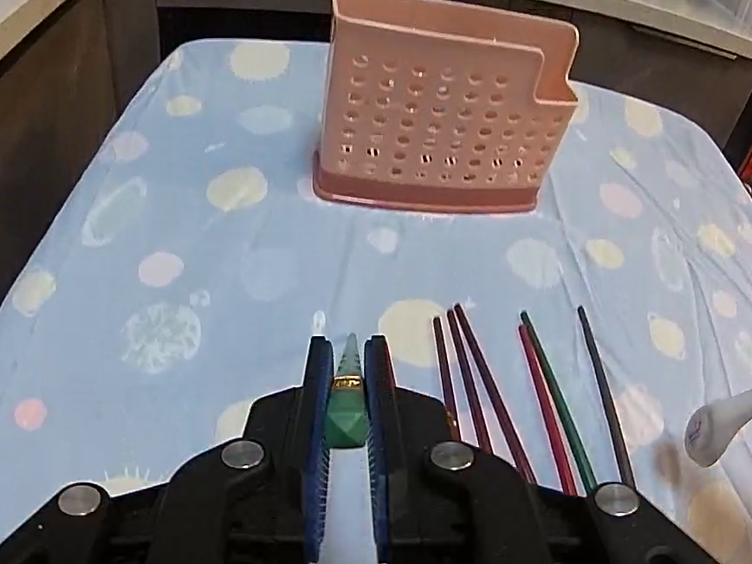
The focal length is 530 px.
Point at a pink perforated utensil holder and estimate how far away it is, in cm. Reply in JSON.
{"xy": [450, 101], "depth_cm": 34.6}
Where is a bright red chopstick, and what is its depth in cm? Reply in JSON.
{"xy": [541, 386], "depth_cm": 30.1}
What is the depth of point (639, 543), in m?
0.050
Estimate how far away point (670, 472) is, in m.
0.258
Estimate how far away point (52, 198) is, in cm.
70.3
